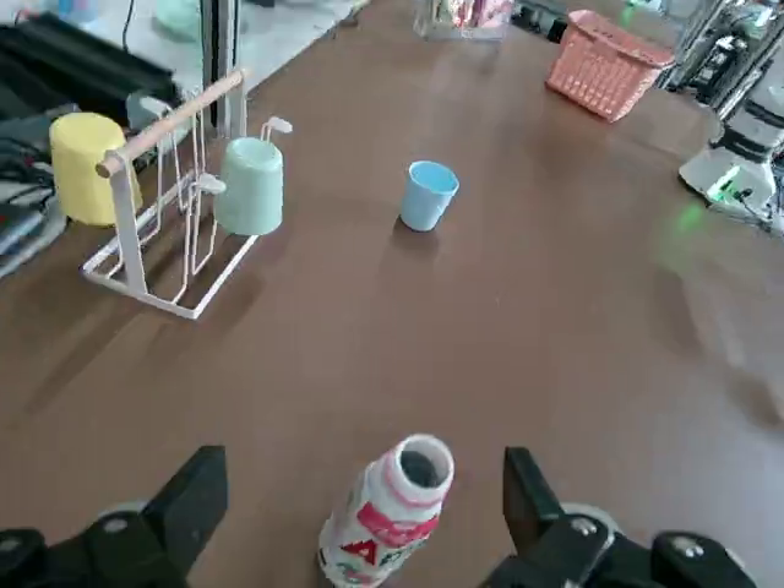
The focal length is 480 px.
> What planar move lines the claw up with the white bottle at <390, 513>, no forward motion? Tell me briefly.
Just 0.4 cm right and 9.0 cm down.
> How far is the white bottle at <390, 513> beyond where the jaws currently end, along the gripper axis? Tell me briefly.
11.3 cm in the pointing direction.
